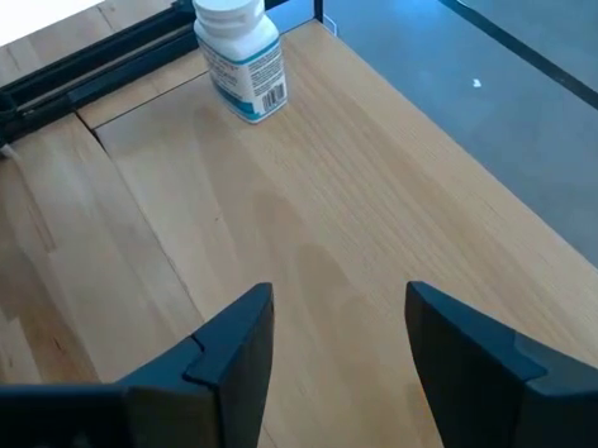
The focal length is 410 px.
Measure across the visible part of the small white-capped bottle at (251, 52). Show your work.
True span: about 4.9 cm
Edge pixels: (209, 66), (279, 43)
Span in pixels = sqrt((279 - 209)^2 + (66 - 43)^2) = 74 px
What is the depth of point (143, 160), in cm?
28.0
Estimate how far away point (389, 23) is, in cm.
182.7
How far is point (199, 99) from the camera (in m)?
0.303
